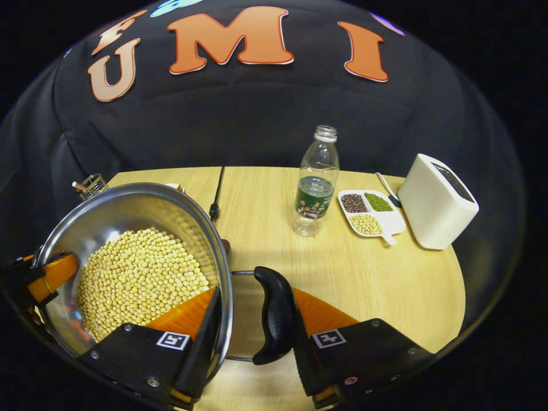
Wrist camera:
the spot at pixel (333, 210) z distance from camera	367 millimetres
the spot at pixel (199, 160) or the spot at pixel (272, 213) nearer camera	the spot at pixel (272, 213)
d(the spot at pixel (309, 77), the spot at pixel (333, 210))	372 millimetres
which nearer the spot at pixel (357, 104) vs the spot at pixel (275, 258)	the spot at pixel (275, 258)
the spot at pixel (309, 77) z distance from camera	346 millimetres
camera depth of the spot at pixel (112, 315)	105 millimetres
the spot at pixel (275, 258)–the spot at pixel (357, 104) distance	501 millimetres
d(the spot at pixel (112, 315), the spot at pixel (272, 213))	330 millimetres
